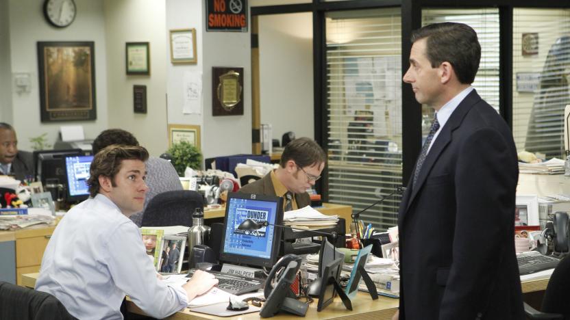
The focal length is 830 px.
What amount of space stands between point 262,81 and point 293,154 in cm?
493

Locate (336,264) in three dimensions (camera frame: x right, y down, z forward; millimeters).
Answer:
(201, 409, 3236)

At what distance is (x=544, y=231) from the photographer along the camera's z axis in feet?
13.6

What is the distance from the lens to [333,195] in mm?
7383

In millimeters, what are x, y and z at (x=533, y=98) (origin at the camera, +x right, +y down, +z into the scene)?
(2003, -494, 6703)

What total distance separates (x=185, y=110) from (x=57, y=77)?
2765 millimetres

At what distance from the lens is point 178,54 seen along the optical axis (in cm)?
754

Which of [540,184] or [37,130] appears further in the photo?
[37,130]

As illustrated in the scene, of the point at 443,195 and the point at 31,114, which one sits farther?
the point at 31,114

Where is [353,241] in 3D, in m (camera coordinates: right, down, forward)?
(0.34, 0.40, 4.10)

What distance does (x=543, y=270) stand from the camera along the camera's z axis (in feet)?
12.4

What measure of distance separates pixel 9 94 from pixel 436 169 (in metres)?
7.77

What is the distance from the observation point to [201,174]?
21.6ft

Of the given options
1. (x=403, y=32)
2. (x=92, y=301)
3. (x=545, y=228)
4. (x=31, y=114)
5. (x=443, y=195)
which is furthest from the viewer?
(x=31, y=114)

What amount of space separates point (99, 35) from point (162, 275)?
671 centimetres

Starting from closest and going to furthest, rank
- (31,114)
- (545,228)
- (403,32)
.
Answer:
(545,228), (403,32), (31,114)

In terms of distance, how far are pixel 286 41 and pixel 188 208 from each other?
4707mm

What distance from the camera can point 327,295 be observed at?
10.5ft

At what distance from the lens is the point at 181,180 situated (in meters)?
6.28

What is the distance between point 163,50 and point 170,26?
1.55m

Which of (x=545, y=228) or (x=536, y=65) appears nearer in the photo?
(x=545, y=228)

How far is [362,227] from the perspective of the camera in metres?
4.27

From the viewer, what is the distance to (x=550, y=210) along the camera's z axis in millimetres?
4477
